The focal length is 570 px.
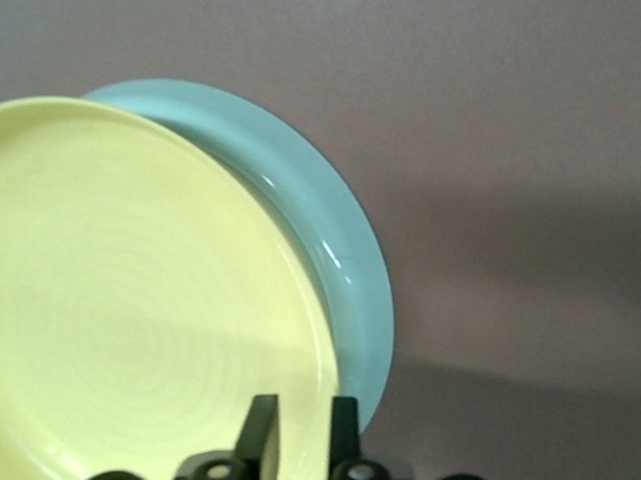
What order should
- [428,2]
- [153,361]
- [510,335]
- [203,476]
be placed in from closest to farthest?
1. [203,476]
2. [428,2]
3. [510,335]
4. [153,361]

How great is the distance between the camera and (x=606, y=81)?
0.17 meters

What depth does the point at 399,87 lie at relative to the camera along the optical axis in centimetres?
18.9

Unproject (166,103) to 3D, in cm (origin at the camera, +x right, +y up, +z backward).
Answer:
(-5.7, 5.1, -21.3)

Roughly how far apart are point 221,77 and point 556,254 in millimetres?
133

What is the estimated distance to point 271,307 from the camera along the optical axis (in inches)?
8.28

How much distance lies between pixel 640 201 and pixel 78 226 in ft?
0.67

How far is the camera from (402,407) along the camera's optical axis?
0.22 m

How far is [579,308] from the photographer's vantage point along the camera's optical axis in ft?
0.62

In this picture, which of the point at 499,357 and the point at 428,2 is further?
the point at 499,357

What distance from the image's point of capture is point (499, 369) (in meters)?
0.20

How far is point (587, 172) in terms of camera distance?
7.01 inches

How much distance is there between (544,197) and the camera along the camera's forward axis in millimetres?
184

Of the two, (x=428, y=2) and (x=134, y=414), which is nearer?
(x=428, y=2)

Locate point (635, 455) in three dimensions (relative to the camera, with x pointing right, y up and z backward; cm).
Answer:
(11.2, -7.7, -19.7)

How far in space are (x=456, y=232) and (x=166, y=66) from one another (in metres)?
0.12

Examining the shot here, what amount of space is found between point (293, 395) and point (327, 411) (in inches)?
0.74

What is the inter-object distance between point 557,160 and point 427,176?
1.68 inches

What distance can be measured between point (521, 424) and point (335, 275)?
88 millimetres

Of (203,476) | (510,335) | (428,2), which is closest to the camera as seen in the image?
(203,476)

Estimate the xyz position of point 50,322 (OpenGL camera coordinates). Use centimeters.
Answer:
(-11.5, -3.5, -24.7)

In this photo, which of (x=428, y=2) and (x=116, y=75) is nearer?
(x=428, y=2)

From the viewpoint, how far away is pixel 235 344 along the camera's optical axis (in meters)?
0.22
